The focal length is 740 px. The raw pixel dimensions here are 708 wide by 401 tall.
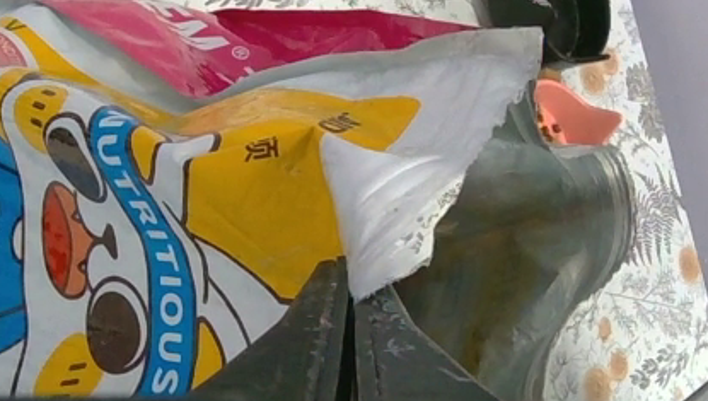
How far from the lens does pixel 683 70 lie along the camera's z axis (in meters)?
0.811

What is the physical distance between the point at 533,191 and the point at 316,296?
7.02 inches

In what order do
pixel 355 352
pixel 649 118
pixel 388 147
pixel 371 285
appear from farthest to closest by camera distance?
pixel 649 118
pixel 388 147
pixel 371 285
pixel 355 352

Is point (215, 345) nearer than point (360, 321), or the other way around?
point (360, 321)

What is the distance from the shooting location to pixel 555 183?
0.282 metres

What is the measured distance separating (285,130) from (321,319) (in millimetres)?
61

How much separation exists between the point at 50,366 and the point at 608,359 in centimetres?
59.9

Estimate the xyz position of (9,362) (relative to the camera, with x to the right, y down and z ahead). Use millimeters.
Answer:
(-91, 43, 195)

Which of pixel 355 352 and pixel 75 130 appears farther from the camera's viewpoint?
pixel 75 130

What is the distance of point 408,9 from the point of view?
0.594 meters

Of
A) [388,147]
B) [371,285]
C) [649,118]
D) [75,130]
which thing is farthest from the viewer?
[649,118]

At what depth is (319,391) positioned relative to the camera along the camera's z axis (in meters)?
0.084

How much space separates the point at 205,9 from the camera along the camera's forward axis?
1.580 feet

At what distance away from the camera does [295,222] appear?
0.152 meters

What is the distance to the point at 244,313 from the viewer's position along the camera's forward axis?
0.157 m

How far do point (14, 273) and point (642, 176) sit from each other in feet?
2.277

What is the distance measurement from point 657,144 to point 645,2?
0.166 m

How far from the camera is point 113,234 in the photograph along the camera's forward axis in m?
0.176

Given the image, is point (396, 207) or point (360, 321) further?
point (396, 207)

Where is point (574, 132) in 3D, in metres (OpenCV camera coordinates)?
(0.194, -0.061, 0.644)

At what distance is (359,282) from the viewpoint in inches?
5.07

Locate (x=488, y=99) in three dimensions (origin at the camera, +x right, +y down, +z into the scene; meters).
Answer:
(0.029, -0.022, 0.158)
